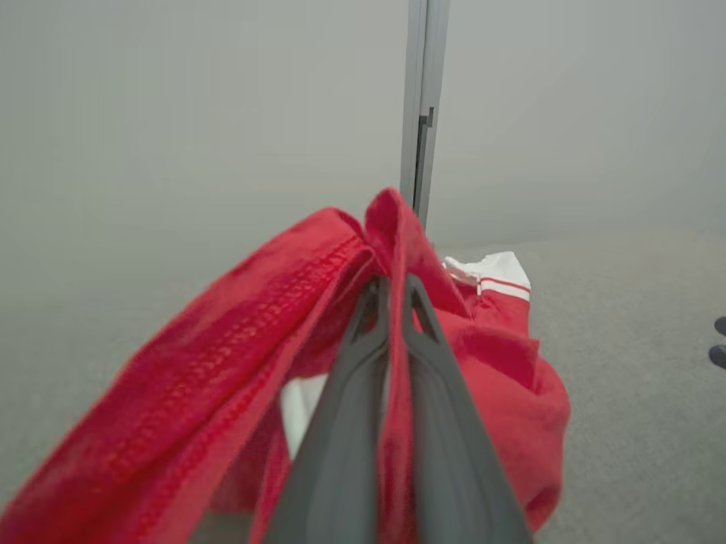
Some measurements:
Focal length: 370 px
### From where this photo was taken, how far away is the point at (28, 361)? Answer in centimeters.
The depth is 28.3 cm.

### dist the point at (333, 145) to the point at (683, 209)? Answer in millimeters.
Somewhere around 926 mm.

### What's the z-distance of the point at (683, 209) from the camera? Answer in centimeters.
87.8 cm or so.

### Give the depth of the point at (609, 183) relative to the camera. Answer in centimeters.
Roughly 79.6 cm.

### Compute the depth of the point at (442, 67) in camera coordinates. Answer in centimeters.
Its depth is about 61.7 cm.

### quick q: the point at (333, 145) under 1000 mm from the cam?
Yes.

